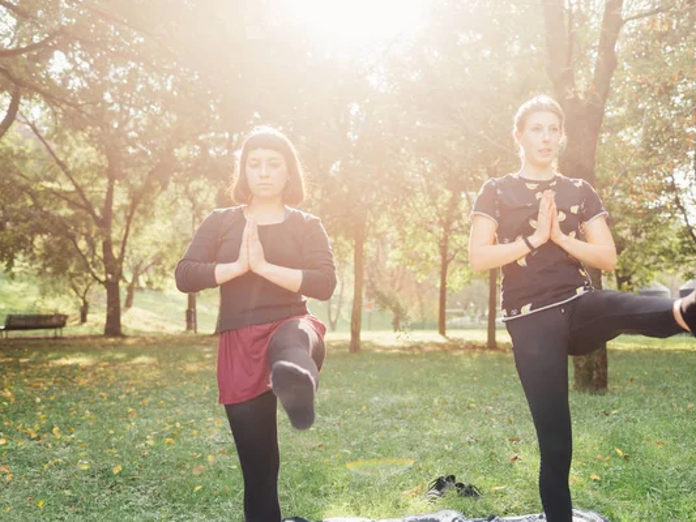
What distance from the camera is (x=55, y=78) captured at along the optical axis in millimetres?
17949

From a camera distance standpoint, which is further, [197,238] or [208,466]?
[208,466]

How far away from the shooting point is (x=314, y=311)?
226 feet

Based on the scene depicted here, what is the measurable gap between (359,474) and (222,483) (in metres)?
1.36

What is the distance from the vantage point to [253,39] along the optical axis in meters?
13.3

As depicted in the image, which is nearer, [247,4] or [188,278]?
[188,278]

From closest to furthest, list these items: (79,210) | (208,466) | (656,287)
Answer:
1. (208,466)
2. (79,210)
3. (656,287)

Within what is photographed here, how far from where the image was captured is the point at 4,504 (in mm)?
5411

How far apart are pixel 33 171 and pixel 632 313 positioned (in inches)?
1099

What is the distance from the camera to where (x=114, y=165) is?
746 inches

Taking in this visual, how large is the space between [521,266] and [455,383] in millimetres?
9828

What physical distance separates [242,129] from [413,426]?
8.86 metres

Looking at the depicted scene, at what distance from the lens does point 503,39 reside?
16202 millimetres

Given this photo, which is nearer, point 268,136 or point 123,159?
point 268,136

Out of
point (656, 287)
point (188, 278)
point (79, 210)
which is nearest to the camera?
point (188, 278)

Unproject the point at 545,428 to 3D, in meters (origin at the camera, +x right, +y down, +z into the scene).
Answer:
(1.11, 0.94, 3.32)

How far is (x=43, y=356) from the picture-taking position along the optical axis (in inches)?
688

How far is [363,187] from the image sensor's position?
1781 centimetres

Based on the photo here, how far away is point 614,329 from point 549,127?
126cm

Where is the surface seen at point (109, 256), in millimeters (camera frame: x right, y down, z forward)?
(-9431, -180, 23816)

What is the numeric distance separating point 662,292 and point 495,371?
3603 cm

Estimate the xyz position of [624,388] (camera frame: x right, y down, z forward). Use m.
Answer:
(5.43, 2.50, 11.55)

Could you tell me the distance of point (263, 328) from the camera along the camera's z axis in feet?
11.0
